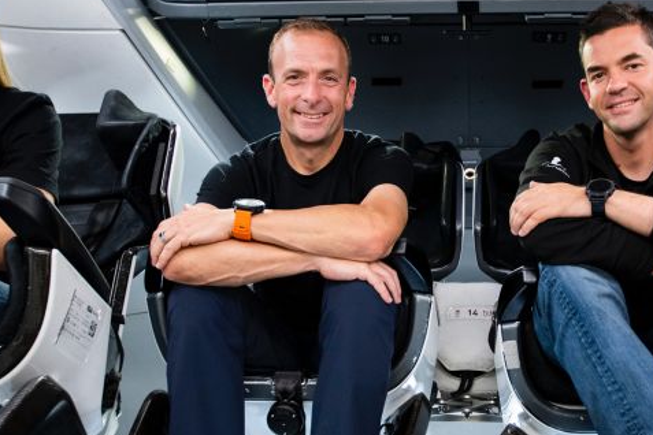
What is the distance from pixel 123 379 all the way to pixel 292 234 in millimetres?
1602

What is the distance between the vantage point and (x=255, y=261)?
1.69 m

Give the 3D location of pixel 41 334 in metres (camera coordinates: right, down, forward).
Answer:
(-0.56, 0.24, 1.61)

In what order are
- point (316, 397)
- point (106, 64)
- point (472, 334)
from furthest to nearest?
point (106, 64), point (472, 334), point (316, 397)

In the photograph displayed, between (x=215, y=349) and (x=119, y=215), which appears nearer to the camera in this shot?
(x=215, y=349)

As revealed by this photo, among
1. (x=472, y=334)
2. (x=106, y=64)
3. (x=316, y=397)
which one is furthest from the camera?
(x=106, y=64)

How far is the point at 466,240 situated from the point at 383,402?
1.57m

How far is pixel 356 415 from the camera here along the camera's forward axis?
1.55 metres

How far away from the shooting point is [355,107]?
367cm

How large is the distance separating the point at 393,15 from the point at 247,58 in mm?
817

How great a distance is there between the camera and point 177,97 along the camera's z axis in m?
3.36

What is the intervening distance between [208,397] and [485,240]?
4.35 feet

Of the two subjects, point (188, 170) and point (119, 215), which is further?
point (188, 170)

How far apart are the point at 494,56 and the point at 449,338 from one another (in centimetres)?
151

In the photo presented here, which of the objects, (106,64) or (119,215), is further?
(106,64)

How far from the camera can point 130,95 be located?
325 centimetres

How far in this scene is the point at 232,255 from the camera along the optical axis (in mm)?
1698

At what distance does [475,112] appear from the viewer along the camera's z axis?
3.60m

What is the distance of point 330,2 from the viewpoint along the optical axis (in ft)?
9.80

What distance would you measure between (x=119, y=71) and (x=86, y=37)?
0.55 feet

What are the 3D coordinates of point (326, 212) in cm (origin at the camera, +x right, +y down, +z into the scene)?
(1, -1, 175)

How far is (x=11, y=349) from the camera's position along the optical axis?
1591mm

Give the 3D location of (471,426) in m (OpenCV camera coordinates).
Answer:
(0.45, 0.65, 2.20)
